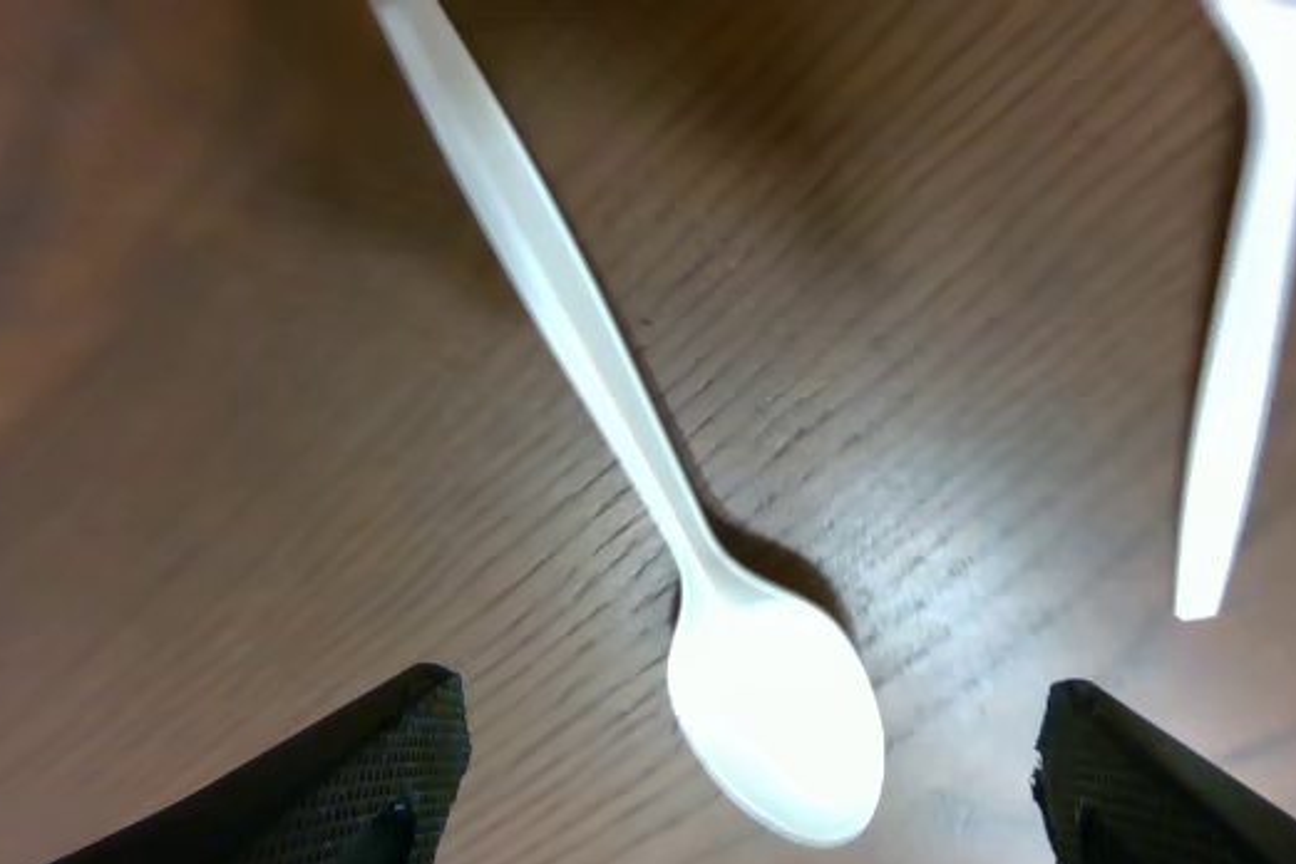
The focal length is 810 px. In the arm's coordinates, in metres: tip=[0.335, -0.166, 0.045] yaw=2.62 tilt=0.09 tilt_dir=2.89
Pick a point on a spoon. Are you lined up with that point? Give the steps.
Spoon: at (768, 684)
Spot straight below the gripper: (720, 513)
Offset right in the image ~ 0.008 m
Offset up in the image ~ -0.036 m
Image right, in the arm's axes = (cos(yaw), sin(yaw)) = (cos(2.62), sin(2.62)) = (-0.867, 0.498)
Image up, in the arm's axes = (-sin(yaw), cos(yaw)) = (-0.498, -0.867)
Move = offset right * image right + offset up * image up = 0.008 * (-0.867, 0.498) + (-0.036) * (-0.498, -0.867) = (0.011, 0.035) m
Goal = tip + move = (0.335, -0.166) + (0.011, 0.035) = (0.346, -0.131) m
Length of the move = sqrt(0.011**2 + 0.035**2) = 0.037 m
Lined up (within 0.02 m)? 0.037 >= 0.02, so no
